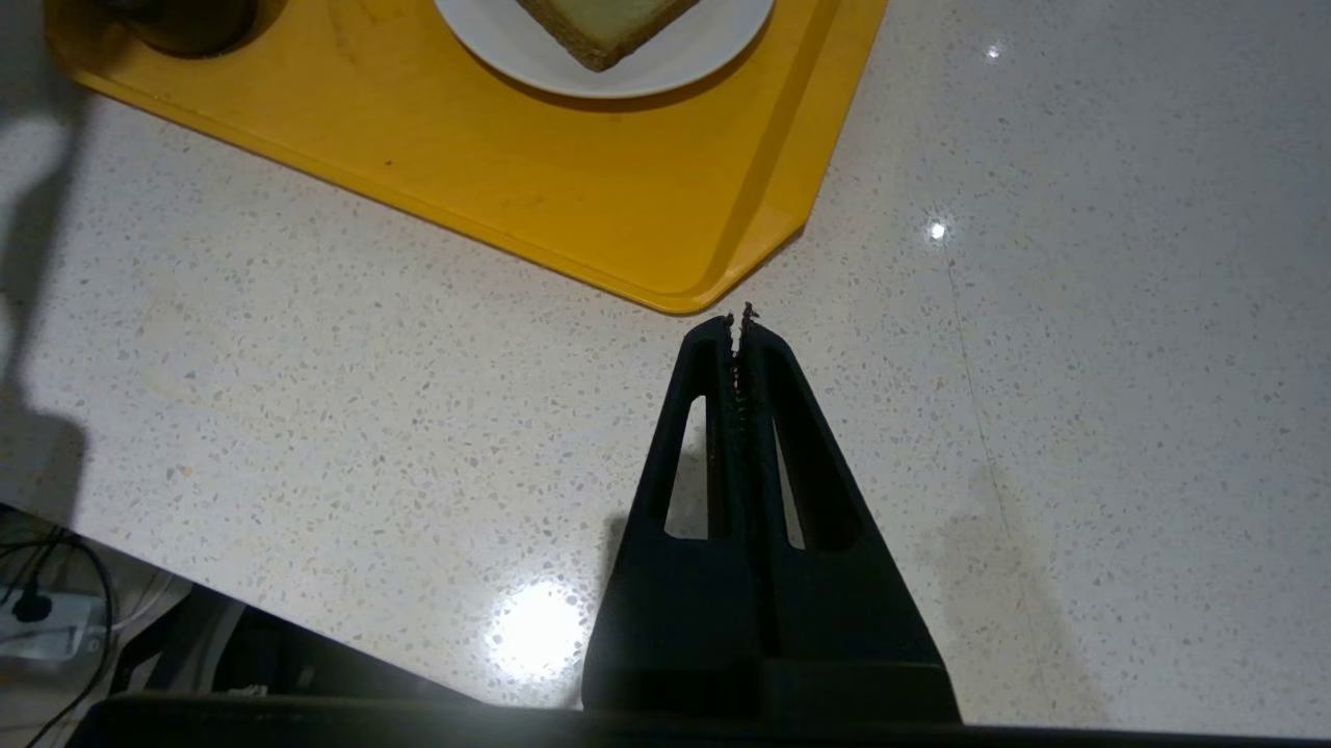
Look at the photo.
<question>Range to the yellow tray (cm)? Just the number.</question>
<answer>34.6</answer>
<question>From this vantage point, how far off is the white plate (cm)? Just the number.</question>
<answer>35.6</answer>
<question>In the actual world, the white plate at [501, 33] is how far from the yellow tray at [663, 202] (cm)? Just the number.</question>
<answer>12.8</answer>
